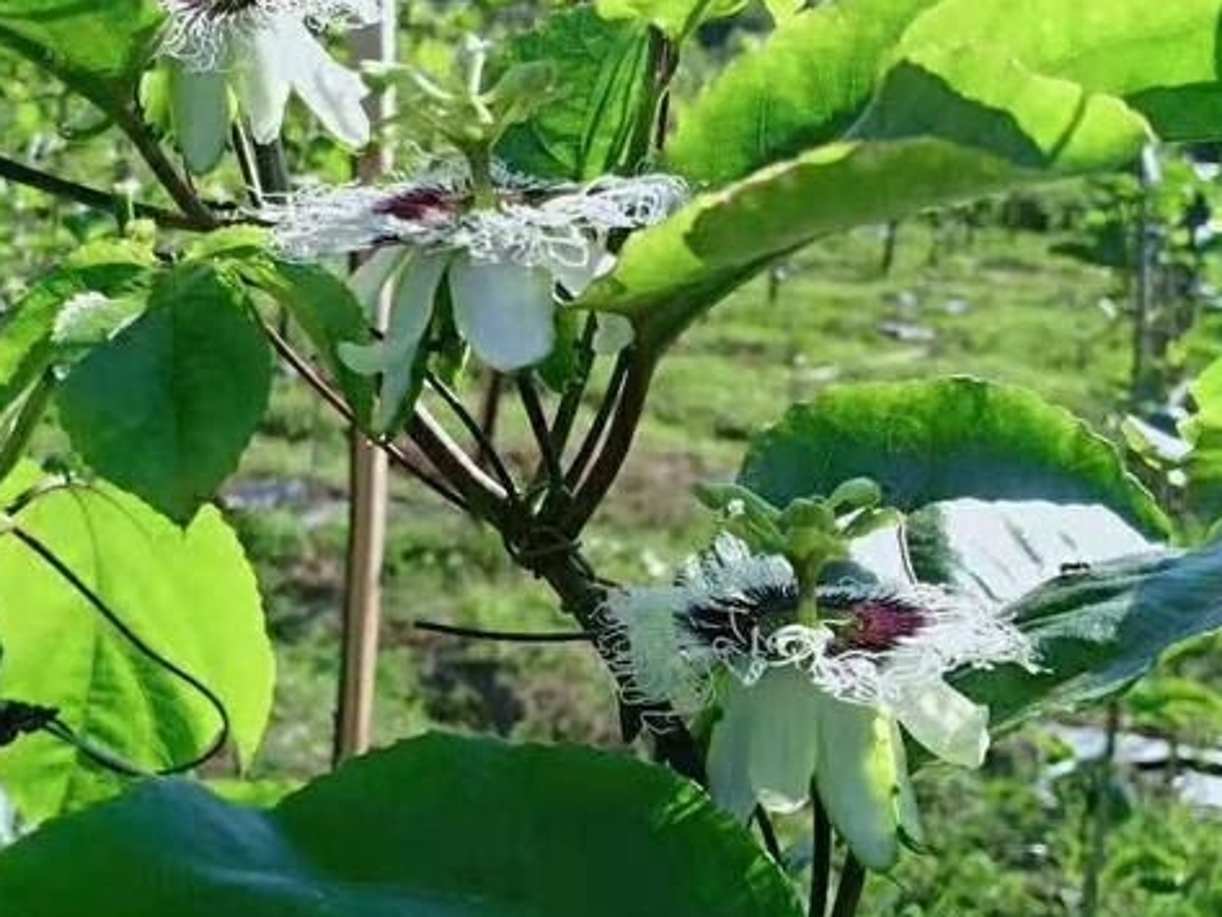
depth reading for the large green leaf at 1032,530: 0.664 meters
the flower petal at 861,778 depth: 0.573 meters
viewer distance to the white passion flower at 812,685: 0.577 meters
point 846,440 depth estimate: 0.678 meters
